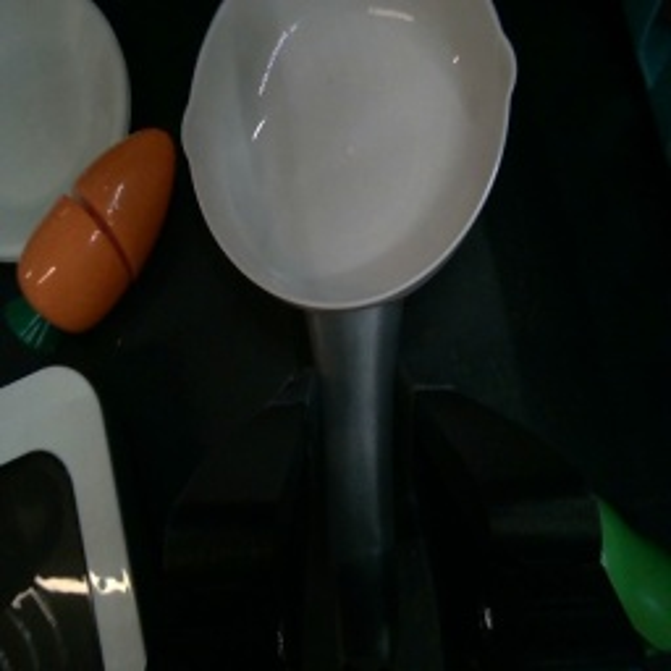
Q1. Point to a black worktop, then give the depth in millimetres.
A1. (564, 289), 167 millimetres

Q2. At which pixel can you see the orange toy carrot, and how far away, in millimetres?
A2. (100, 231), 158 millimetres

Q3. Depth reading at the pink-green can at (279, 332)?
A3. not in frame

